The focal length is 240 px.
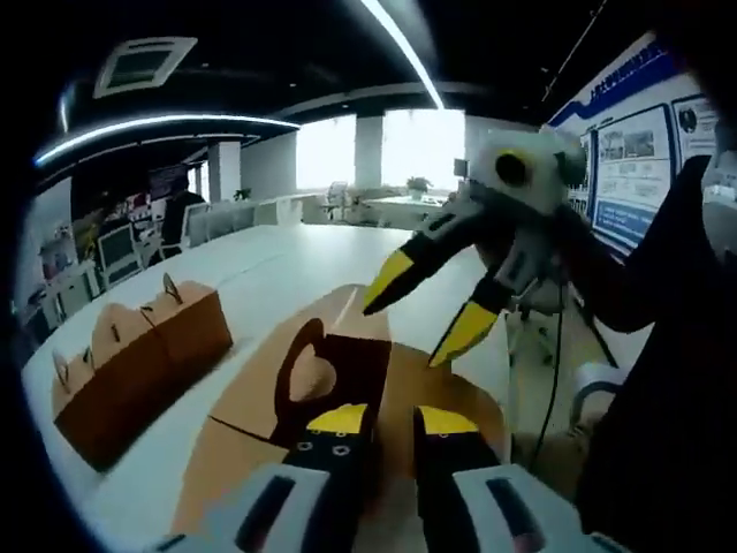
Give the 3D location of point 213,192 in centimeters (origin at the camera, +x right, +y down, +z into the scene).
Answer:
(-407.0, -243.4, 423.7)

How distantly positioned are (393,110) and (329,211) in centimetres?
230.9

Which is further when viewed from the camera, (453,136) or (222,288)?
(453,136)

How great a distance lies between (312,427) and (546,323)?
2.04 m

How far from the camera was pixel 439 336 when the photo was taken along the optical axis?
1.055ft

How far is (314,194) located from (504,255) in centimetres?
510.1

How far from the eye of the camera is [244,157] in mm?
4579

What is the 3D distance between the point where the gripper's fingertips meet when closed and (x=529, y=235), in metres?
0.15

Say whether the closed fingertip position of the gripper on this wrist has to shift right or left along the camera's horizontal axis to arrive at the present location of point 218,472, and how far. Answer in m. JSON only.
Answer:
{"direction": "left", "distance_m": 0.072}

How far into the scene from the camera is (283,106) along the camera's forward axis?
10.104 feet

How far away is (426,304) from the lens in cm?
40.3

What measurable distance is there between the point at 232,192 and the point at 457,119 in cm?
501.0

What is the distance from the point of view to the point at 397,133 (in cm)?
365.5

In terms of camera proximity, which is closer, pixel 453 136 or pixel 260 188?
pixel 453 136

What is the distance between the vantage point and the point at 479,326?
14.1cm

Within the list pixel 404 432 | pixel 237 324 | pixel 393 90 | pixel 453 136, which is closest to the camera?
pixel 404 432

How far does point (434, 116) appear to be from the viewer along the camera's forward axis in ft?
10.93

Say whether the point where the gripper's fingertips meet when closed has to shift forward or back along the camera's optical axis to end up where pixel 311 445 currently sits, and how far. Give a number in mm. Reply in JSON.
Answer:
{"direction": "back", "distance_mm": 51}

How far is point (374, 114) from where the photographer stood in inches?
142.07

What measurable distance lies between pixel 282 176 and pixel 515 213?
18.620 feet

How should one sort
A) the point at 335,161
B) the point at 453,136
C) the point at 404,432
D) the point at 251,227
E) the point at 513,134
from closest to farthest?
1. the point at 404,432
2. the point at 513,134
3. the point at 251,227
4. the point at 453,136
5. the point at 335,161

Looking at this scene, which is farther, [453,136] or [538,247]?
[453,136]

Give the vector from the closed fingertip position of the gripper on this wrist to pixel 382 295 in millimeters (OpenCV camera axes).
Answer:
(0, -51, 41)

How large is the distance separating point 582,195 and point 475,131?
2361 mm

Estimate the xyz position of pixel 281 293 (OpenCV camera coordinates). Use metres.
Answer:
(-0.200, -0.007, 0.430)

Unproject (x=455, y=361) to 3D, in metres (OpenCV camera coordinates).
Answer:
(0.081, 0.077, 0.276)

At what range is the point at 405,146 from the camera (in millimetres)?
3740
